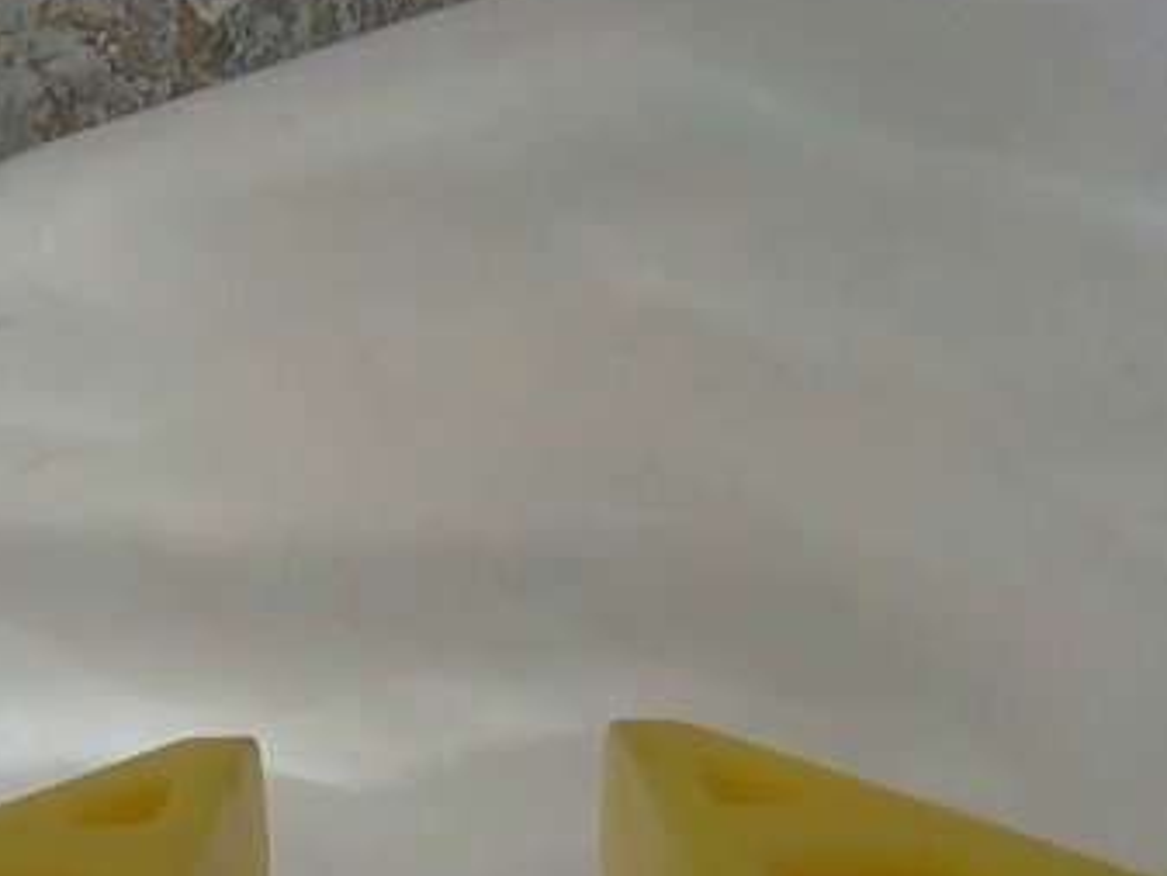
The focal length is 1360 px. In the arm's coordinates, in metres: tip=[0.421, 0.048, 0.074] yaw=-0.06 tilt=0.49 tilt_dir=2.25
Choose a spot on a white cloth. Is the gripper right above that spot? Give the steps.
White cloth: at (912, 330)
Going straight down, the gripper lands at: (607, 562)
Error right in the image ≈ 0.031 m
Error up in the image ≈ 0.026 m
Image right, in the arm's axes = (cos(yaw), sin(yaw)) = (cos(-0.06), sin(-0.06)) = (0.998, -0.060)
Image up, in the arm's axes = (-sin(yaw), cos(yaw)) = (0.060, 0.998)
Move = error right × image right + error up × image up = 0.031 × (0.998, -0.060) + 0.026 × (0.060, 0.998) = (0.032, 0.024) m
New position = tip + move = (0.421, 0.048) + (0.032, 0.024) = (0.453, 0.072) m
Length of the move = √(0.032² + 0.024²) = 0.040 m
Lined up (within 0.02 m)? 0.040 ≥ 0.02, so no
